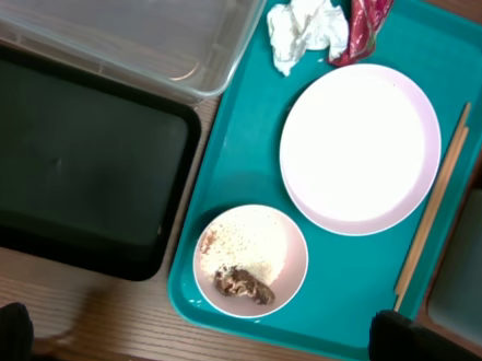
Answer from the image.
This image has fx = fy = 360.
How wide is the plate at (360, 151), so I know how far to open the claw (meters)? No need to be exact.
0.18
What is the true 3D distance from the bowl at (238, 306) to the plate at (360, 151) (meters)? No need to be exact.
0.22
